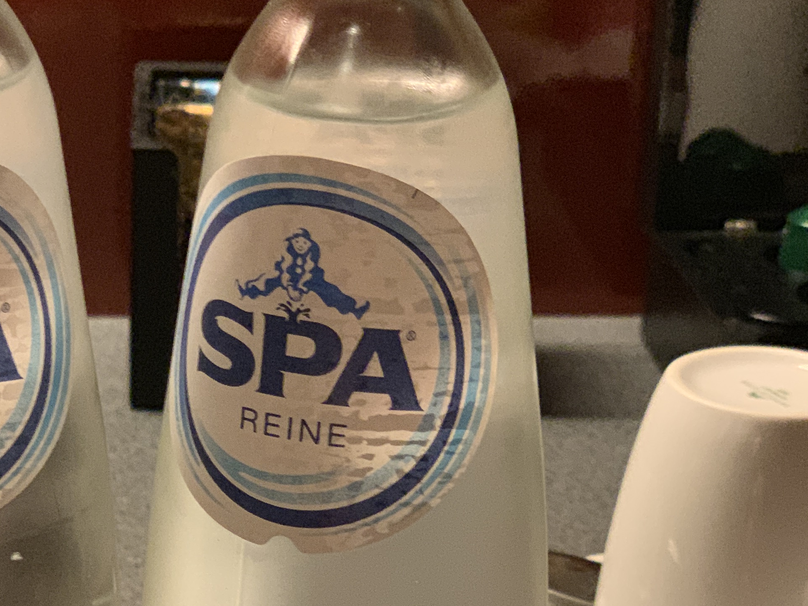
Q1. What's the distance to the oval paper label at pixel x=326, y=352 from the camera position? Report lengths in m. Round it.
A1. 0.44

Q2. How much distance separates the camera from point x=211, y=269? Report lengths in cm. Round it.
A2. 45

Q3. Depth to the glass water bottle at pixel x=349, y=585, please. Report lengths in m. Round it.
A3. 0.46

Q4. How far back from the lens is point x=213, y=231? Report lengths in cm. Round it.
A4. 45

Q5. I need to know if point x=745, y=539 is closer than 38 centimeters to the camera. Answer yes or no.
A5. no

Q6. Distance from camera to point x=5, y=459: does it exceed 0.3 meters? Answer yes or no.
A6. yes

